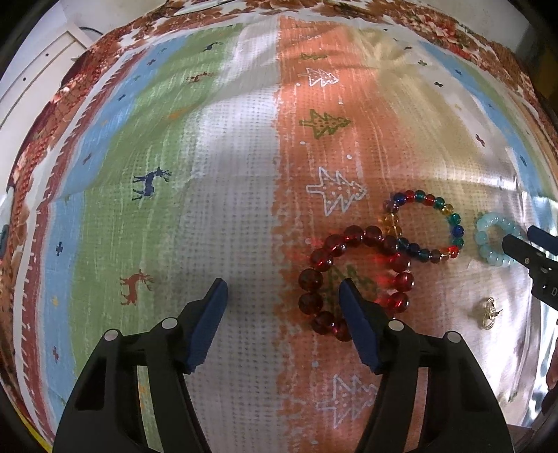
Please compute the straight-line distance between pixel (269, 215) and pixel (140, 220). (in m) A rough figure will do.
Taking depth into account, pixel (269, 215) and pixel (140, 220) are 0.10 m apart.
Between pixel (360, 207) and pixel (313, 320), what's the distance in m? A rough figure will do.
The distance of pixel (360, 207) from pixel (313, 320) is about 0.08 m.
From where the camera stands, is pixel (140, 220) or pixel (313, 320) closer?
Between pixel (140, 220) and pixel (313, 320), the one that comes first in depth is pixel (313, 320).
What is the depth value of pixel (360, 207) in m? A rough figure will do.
From the viewpoint of this photo, pixel (360, 207) is 0.14 m away.
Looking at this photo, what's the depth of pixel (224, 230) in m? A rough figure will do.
Along the camera's viewing axis, pixel (224, 230) is 0.13 m out.
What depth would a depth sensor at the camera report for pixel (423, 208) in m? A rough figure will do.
Pixel (423, 208) appears at a camera distance of 0.13 m.
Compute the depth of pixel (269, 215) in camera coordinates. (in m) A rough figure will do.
Pixel (269, 215) is at a depth of 0.13 m.
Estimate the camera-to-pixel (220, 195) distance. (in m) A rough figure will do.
The camera sees pixel (220, 195) at a depth of 0.14 m.
